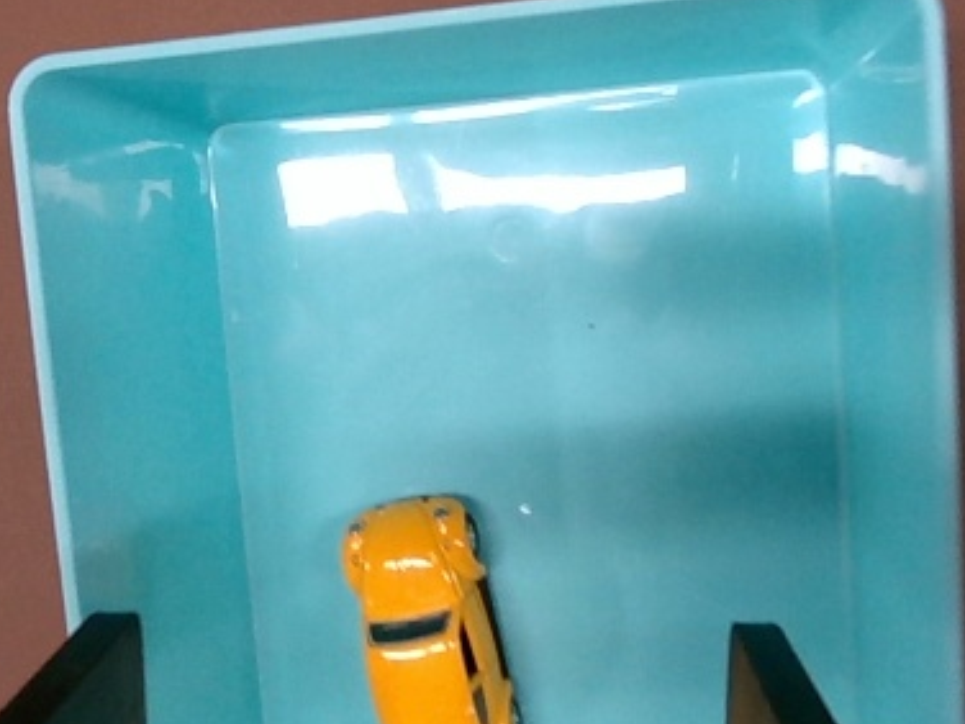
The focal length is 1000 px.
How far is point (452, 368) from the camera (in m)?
0.363
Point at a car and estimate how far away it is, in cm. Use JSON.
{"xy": [417, 573], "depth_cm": 33.9}
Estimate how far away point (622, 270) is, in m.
0.350
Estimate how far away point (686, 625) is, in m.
0.358
